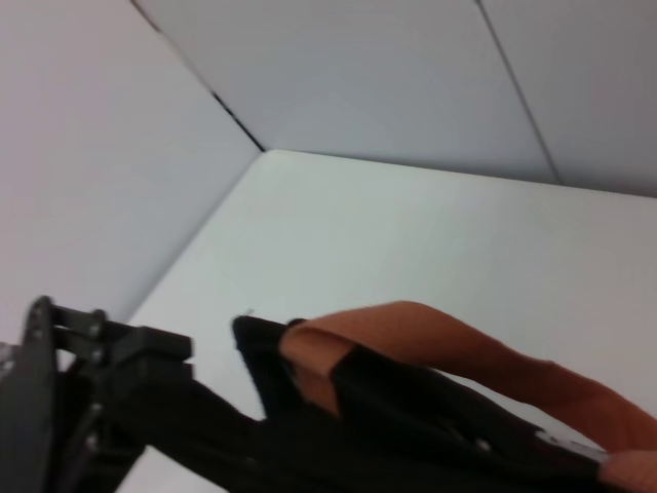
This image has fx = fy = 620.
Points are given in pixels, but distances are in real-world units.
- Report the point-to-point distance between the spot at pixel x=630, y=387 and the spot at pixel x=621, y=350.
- 26 mm
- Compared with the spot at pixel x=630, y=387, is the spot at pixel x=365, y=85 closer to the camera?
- no
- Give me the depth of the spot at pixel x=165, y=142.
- The spot at pixel x=165, y=142 sits about 729 mm away.
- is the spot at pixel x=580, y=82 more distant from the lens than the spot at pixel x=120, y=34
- no
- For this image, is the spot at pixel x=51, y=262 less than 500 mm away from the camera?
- no
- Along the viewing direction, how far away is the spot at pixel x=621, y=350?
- 391 mm, roughly.
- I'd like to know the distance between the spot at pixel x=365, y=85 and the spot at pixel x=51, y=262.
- Looks like 384 mm.
